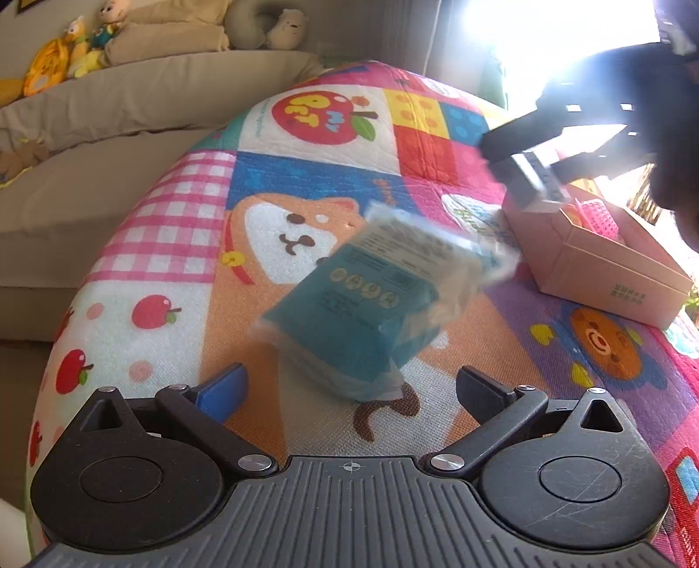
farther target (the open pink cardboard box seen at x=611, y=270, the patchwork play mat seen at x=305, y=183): The patchwork play mat
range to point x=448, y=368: 18.0 cm
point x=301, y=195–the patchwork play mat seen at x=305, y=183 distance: 2.4 cm
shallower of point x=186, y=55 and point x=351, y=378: Point x=351, y=378
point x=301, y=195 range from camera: 31.0 cm
